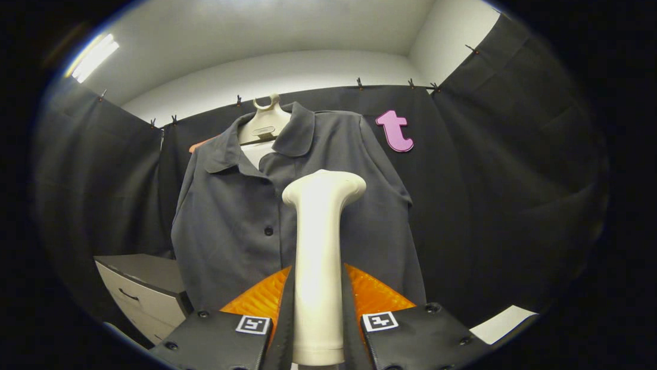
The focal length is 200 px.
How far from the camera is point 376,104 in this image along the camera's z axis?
1067 millimetres

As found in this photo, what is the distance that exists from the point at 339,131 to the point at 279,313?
0.348 m

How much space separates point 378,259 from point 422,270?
777 mm

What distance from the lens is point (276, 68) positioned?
1787mm

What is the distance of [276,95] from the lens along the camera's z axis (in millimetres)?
409

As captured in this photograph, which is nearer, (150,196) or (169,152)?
(150,196)

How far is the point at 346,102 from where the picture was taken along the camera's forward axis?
107.8 centimetres

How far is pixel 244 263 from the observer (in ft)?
0.924

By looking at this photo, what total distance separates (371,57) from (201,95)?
2.143 meters

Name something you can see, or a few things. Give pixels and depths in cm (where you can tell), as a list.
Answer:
- cream garment steamer [318, 249]: 12.2 cm
- pale hanger [265, 121]
- drawer cabinet [139, 291]
- dark shirt [227, 226]: 30.4 cm

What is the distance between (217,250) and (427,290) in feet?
3.337

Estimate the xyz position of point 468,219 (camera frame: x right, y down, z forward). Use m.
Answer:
(0.780, 0.216, 0.863)

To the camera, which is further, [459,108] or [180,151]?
[180,151]

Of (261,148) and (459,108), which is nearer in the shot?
(261,148)

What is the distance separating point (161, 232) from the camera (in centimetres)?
91.5

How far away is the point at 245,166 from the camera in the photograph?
32.5 cm

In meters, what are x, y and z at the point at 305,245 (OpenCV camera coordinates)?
(-0.015, 0.048, 0.127)

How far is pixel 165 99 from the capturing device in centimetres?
164.6
